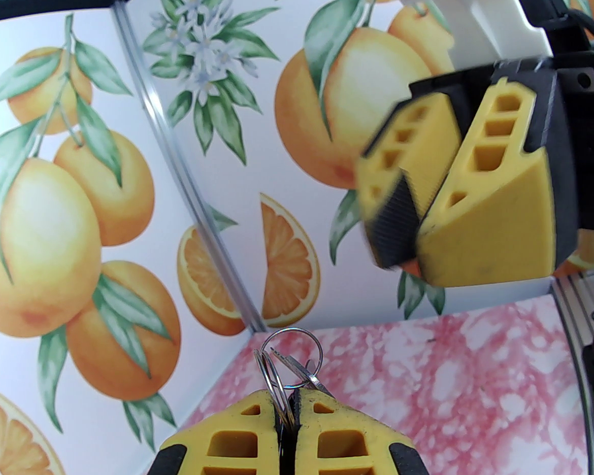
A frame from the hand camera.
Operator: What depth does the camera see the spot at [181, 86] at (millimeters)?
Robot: 673 mm.
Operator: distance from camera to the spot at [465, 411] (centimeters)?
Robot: 39.5 cm.
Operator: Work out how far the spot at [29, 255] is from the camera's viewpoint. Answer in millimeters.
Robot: 427 mm.
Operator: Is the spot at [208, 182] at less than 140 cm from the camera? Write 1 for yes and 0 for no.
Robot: 1
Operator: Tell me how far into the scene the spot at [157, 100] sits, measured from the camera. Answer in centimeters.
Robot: 70.3 cm.
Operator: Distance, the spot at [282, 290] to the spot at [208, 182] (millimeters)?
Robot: 303 mm.
